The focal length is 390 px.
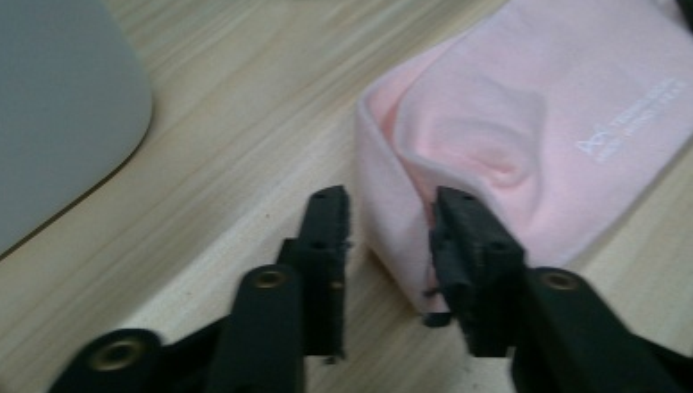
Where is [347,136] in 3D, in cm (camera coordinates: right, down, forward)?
(0.0, -2.1, 13.7)

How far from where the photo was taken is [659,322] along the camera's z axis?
0.114 meters

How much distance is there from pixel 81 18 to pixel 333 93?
7.7 cm

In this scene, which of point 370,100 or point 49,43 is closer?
point 49,43

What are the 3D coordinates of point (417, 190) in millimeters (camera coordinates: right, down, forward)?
(19, -2, 104)

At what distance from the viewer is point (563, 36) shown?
0.140 metres

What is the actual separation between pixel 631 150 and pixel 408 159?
0.242ft

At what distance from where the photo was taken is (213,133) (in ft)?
0.454

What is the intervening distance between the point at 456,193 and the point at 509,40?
7.8 centimetres

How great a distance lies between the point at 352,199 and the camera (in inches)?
4.98

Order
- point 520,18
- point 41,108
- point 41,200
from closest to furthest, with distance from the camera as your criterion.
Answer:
point 41,108, point 41,200, point 520,18

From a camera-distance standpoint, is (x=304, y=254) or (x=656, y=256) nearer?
(x=304, y=254)

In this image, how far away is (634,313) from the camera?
0.115 metres

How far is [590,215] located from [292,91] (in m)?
0.107

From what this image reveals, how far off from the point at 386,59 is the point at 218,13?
0.071 meters

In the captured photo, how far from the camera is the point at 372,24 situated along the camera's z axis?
0.155 m

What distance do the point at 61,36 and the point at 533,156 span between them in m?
0.128

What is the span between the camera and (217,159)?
0.135 meters

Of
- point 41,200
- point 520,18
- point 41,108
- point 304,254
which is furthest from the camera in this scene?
point 520,18

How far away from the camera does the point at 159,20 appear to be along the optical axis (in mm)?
157

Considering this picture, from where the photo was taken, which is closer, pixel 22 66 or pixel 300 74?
pixel 22 66

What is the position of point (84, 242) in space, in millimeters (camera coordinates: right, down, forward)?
(-83, 15, 125)

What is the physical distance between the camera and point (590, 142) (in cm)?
12.1
